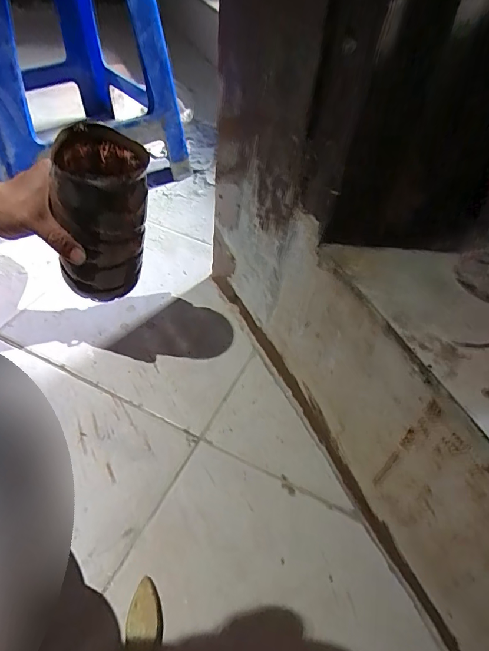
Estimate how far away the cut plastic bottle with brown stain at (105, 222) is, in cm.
44.0
